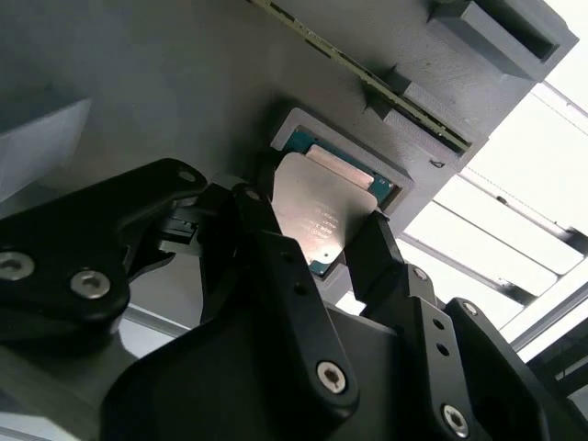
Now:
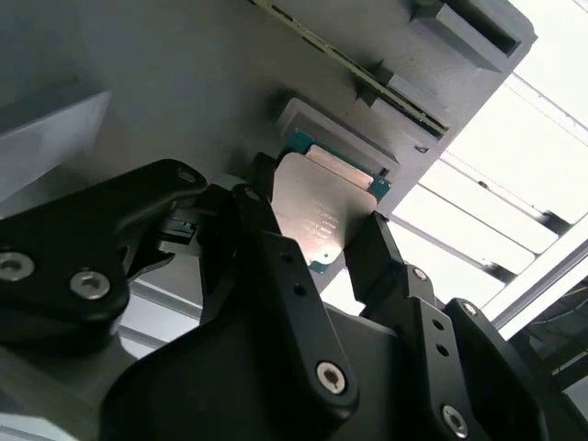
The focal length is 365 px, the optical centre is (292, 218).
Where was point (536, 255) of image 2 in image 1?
[558, 276]
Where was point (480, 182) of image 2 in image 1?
[498, 197]
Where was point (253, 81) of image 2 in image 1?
[249, 88]
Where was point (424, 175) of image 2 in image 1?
[440, 191]
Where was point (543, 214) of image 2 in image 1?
[566, 231]
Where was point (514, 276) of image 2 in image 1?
[534, 297]
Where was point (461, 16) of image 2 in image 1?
[489, 15]
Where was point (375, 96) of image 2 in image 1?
[389, 108]
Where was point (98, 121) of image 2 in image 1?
[77, 133]
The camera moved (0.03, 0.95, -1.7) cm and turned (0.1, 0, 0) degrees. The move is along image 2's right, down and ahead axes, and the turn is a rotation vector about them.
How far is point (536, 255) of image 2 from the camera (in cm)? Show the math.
In image 1: (558, 276)
Lens distortion: small
Corrected for the turn = (558, 276) rotated by (-0.1, 0, 0) degrees = (558, 277)
Disparity in x = 558 - 536 = 22 px
Pixels from centre = 558 - 292 = 266 px
Depth = (focal length * move right - pixels from centre * move ahead) / disparity = (365 * 0.03 - 266 * (-1.7)) / 22 = (10.95 - (-452.2)) / 22 = 463.15 / 22 = 21.1 cm
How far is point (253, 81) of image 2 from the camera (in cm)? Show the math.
In image 1: (249, 88)
Lens distortion: small
Corrected for the turn = (249, 88) rotated by (-0.1, 0, 0) degrees = (249, 89)
Disparity in y = 89 - 81 = 8 px, too small to triangulate
Depth by eye ≈ 15.3 cm
